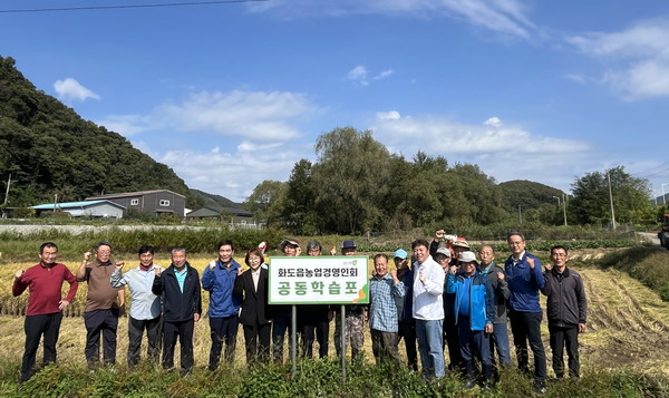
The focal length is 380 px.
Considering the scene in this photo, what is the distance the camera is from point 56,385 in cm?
415

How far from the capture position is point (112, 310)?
202 inches

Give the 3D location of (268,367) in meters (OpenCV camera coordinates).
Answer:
(-0.73, 1.85, 4.21)

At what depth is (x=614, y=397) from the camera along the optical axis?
374 cm

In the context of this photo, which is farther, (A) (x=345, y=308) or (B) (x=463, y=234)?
(B) (x=463, y=234)

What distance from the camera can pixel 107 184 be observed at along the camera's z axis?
71.3 m

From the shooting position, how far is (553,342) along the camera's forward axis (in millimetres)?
4547

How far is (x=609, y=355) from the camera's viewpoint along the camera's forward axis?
6.26m

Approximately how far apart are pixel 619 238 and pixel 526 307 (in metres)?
31.6

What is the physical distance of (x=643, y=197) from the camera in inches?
1870

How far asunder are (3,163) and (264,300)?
68.9 metres

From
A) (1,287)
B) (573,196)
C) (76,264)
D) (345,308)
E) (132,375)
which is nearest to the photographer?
(132,375)

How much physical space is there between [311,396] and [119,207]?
6021cm

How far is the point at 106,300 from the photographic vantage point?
503 cm

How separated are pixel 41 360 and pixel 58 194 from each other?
70.2 metres

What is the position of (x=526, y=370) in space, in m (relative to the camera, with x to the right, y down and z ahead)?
(2.29, 2.04, 4.57)

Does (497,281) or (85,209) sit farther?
(85,209)

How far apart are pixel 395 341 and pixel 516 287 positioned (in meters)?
1.61

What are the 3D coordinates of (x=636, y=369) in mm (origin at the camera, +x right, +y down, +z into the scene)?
(4053, 2292, 5156)

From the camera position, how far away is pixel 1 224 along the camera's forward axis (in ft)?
106

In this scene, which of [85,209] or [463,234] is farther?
[85,209]

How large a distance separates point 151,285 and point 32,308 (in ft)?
4.57

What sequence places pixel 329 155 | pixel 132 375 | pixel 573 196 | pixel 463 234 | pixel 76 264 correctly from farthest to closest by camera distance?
pixel 573 196, pixel 329 155, pixel 463 234, pixel 76 264, pixel 132 375
